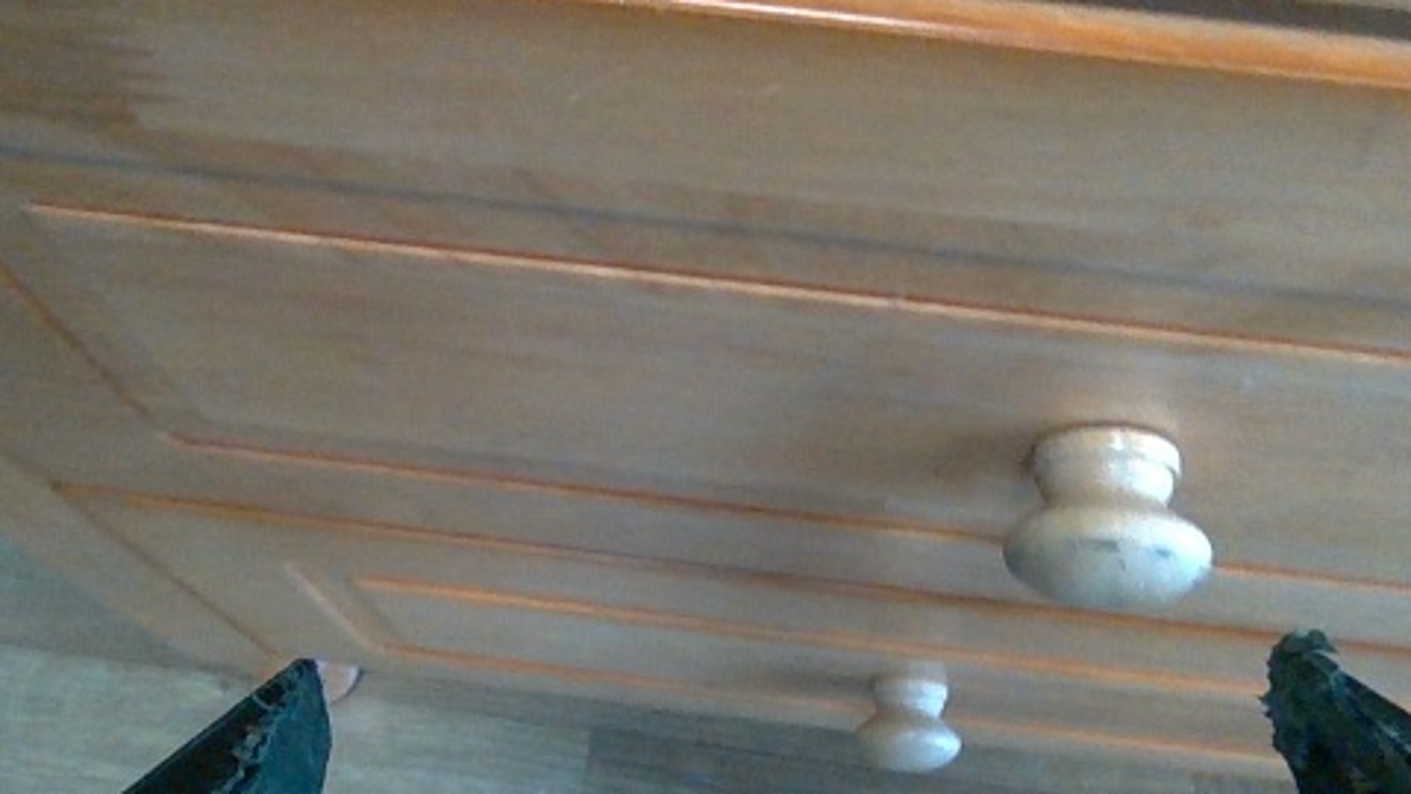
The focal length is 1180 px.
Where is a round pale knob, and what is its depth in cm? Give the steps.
Pixel: (1106, 545)
Edges: (1108, 427), (1108, 607)
Size in pixels = 607 - 427 = 180 px
True size ~ 2.2 cm
Distance = focal length * true size / size in pixels = 1180 * 2.2 / 180 = 14.4 cm
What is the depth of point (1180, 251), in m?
0.11
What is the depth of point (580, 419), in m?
0.16
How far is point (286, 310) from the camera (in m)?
0.14
